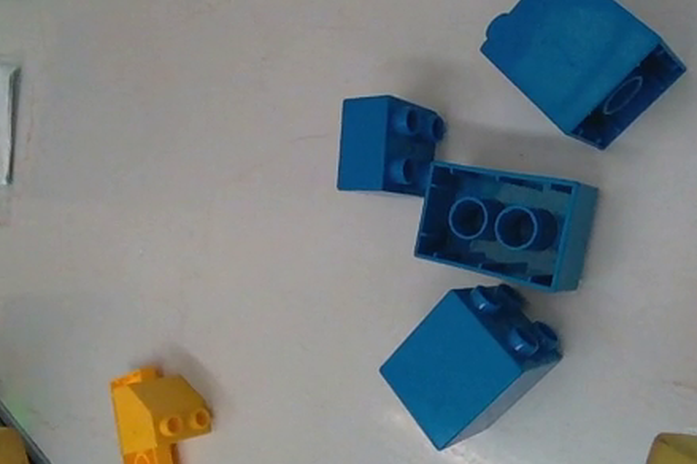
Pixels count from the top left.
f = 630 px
In top-left-origin pixel coordinates, would checking whether the y of the block at pixel (512, 226) exceeds the y of the blue lego at pixel (589, 64) return true?
[A] no [B] yes
B

Scanning the photo bottom row first and moving up, which gets encountered later, the blue lego at pixel (589, 64) or the block at pixel (512, 226)?
[A] the block [B] the blue lego
B

